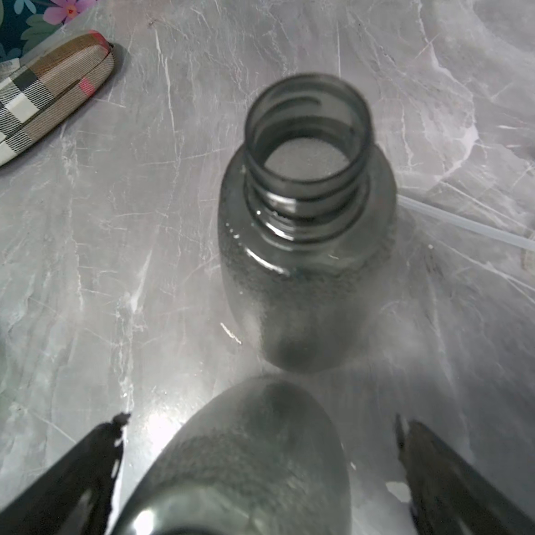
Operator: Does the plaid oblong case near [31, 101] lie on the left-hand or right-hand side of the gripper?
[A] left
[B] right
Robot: [A] left
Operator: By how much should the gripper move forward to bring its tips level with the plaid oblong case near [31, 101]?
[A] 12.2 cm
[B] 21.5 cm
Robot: [B] 21.5 cm
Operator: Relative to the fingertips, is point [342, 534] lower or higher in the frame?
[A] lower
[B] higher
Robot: [A] lower
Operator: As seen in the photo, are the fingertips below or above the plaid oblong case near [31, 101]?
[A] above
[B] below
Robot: [B] below
